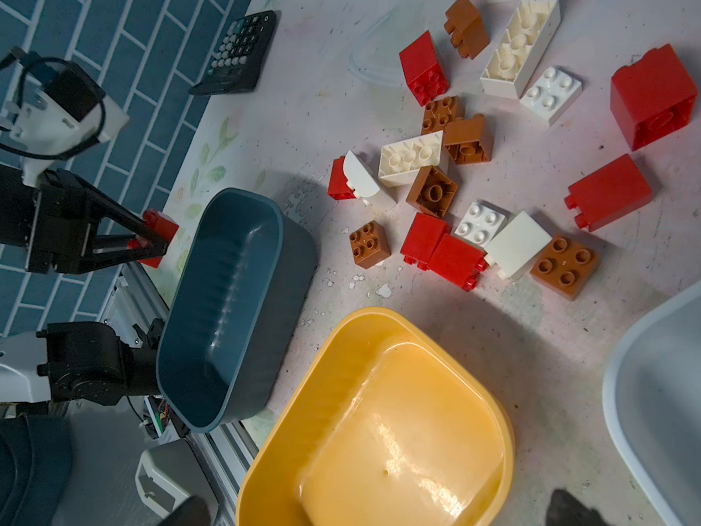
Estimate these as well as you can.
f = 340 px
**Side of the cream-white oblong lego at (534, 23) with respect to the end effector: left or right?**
Right.

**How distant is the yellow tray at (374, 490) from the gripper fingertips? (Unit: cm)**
That's about 23.4 centimetres.

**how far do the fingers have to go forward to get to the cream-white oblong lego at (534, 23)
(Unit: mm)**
Something like 284 millimetres.

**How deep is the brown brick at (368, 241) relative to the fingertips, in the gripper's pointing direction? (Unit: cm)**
Around 26.2 centimetres to go.

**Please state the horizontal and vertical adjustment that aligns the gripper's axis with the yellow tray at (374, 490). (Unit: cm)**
Go 0.6 centimetres to the right and 18.3 centimetres down.

